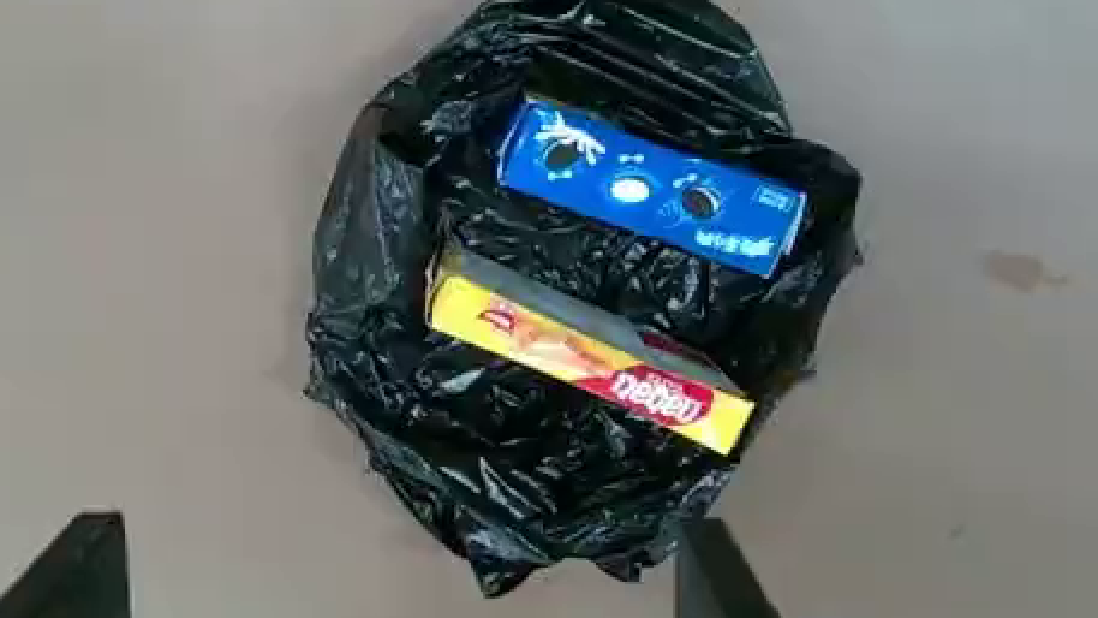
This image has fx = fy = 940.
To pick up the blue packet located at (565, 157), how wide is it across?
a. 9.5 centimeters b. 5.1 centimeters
b
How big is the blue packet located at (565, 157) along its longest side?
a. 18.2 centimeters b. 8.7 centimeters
a
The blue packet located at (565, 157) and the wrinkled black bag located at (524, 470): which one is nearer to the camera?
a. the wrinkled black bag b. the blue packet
b
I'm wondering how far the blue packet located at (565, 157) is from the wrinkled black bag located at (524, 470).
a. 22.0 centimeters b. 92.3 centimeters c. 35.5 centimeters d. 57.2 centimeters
a
